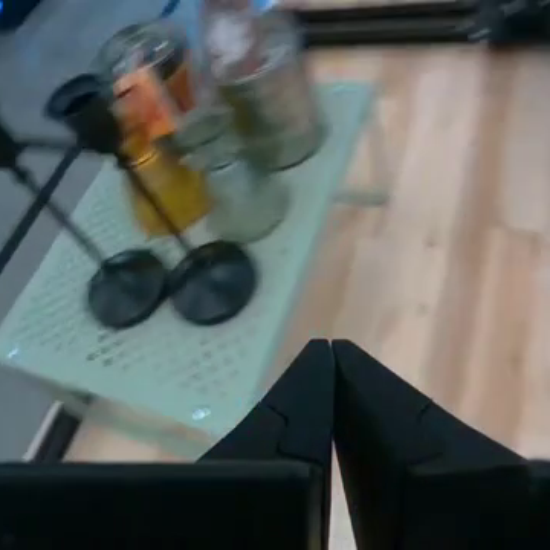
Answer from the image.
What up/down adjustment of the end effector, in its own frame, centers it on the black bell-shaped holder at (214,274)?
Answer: Down: 2.2 inches.
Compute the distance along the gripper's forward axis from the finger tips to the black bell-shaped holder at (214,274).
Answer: 8.7 inches.
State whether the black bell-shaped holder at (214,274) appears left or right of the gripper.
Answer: Left.
